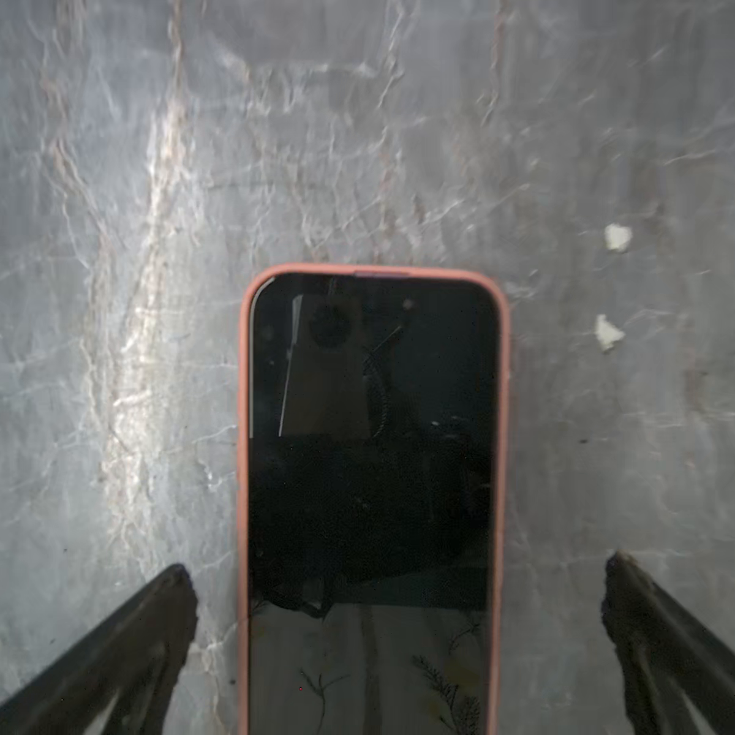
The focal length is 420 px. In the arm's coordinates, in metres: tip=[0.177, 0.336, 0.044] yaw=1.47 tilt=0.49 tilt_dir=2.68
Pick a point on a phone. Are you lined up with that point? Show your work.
Phone: at (372, 445)
Where the gripper would land: (373, 531)
Error right in the picture ≈ 0.001 m
Error up in the picture ≈ 0.024 m
Picture right, in the arm's axes = (cos(yaw), sin(yaw)) = (cos(1.47), sin(1.47)) = (0.101, 0.995)
Picture up, in the arm's axes = (-sin(yaw), cos(yaw)) = (-0.995, 0.101)
Move = error right × picture right + error up × picture up = 0.001 × (0.101, 0.995) + 0.024 × (-0.995, 0.101) = (-0.024, 0.003) m
Target = tip + move = (0.177, 0.336) + (-0.024, 0.003) = (0.153, 0.339) m
Distance to move = √((-0.024)² + 0.003²) = 0.024 m
Lined up (within 0.02 m)? 0.024 ≥ 0.02, so no
